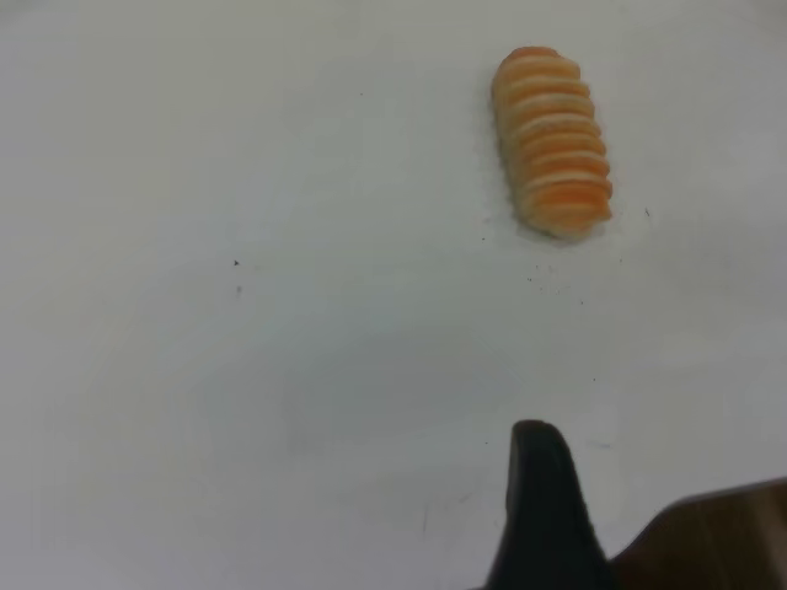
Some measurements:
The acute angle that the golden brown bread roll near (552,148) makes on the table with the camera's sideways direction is 84°.
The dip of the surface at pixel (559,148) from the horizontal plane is 2°.
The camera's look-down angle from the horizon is 61°.
